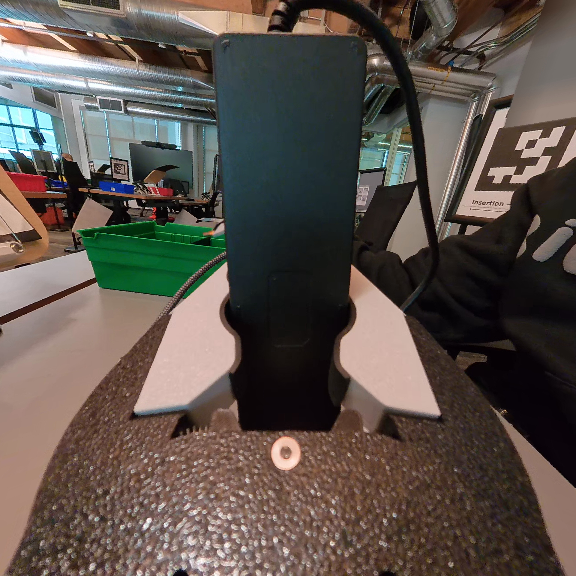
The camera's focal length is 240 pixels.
what is distance between the spot at pixel [381, 59] and the counter seen at [62, 336] -> 152.7 inches
what is distance between the spot at pixel [361, 65] and the spot at pixel [336, 136] -> 0.7 inches
what is distance between the spot at pixel [48, 207] and the spot at pixel [358, 507] -> 228.6 inches
